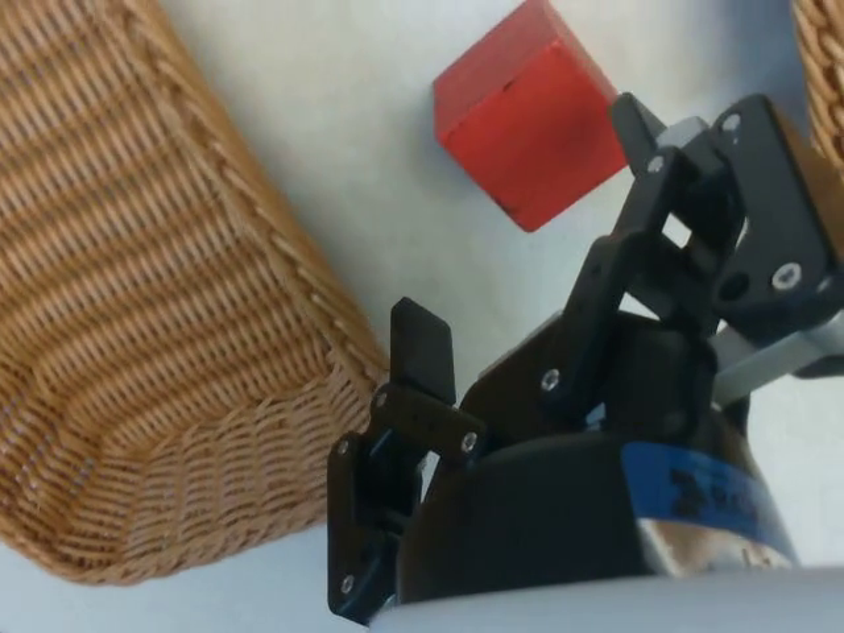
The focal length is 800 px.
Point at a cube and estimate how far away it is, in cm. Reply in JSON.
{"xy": [528, 115], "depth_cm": 24.9}
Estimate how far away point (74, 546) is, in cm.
37.6
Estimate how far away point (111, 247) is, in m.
0.328
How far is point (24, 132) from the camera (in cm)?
29.8
